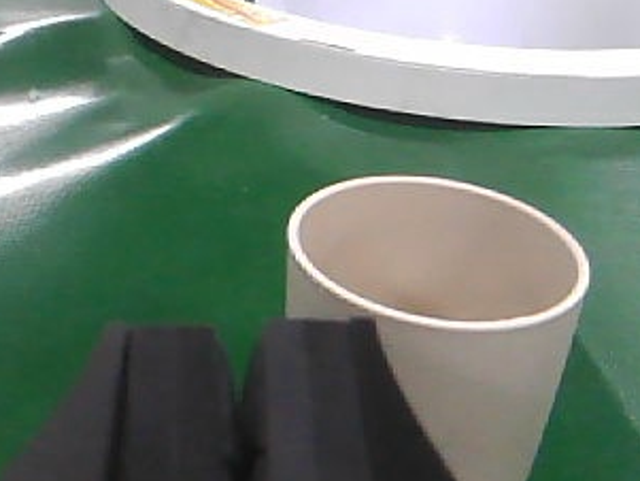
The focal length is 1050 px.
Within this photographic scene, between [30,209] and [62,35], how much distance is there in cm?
23.7

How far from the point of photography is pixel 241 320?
0.412m

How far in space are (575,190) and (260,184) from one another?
0.155 metres

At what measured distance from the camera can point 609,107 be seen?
0.586 meters

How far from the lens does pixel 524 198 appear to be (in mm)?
520

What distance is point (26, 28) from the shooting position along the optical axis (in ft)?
2.229

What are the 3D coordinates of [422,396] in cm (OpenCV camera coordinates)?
(2.5, 3.8, 26.8)

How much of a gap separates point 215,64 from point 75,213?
184mm

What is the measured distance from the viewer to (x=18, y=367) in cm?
37.4

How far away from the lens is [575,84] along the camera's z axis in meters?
0.577

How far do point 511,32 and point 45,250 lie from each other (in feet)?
2.593

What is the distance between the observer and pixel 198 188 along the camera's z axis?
1.652ft

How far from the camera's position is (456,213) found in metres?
0.312

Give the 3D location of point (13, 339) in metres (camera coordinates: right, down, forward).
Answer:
(-0.113, 0.037, 0.388)

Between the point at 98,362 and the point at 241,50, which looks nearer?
the point at 98,362

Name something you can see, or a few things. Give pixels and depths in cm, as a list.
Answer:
- cream cup (473, 373): 26.3 cm

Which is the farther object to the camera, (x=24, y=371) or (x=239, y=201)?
(x=239, y=201)

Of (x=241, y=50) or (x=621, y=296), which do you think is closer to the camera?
(x=621, y=296)
